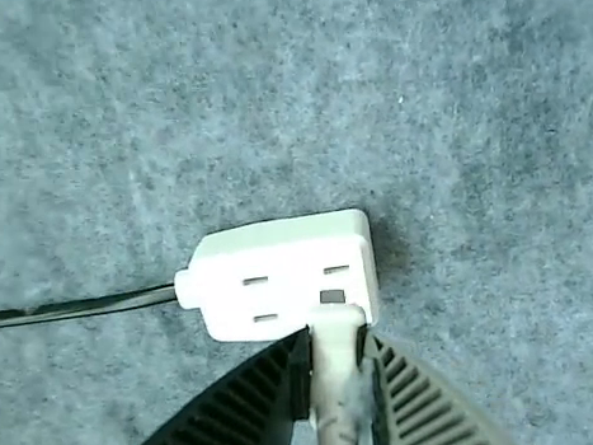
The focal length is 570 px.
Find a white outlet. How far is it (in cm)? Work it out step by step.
Location: (276, 272)
Edge pixels: (177, 295), (374, 264)
Apparent size = sqrt((374 - 177)^2 + (295 - 264)^2) = 199 px
True size ≈ 5.7 cm
Distance = focal length * true size / apparent size = 570 * 5.7 / 199 = 16.3 cm
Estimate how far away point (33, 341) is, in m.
0.181
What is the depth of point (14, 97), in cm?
14.7
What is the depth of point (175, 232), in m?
0.165
